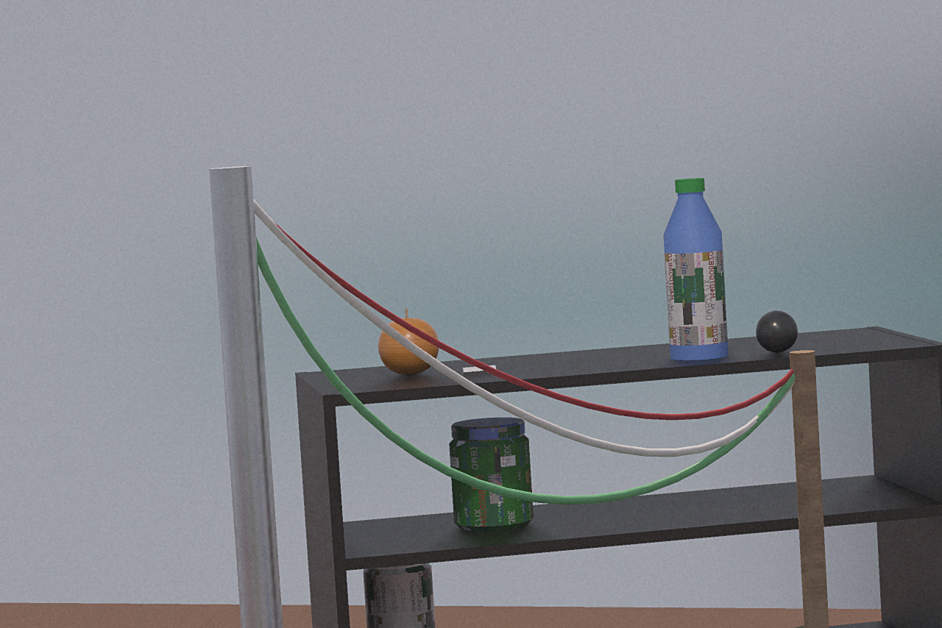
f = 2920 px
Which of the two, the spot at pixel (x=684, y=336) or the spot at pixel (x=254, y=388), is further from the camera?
the spot at pixel (x=684, y=336)
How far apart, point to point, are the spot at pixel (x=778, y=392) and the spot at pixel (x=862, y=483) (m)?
roughly 1.70 m
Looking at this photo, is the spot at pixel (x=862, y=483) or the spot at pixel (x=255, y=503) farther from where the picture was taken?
the spot at pixel (x=862, y=483)
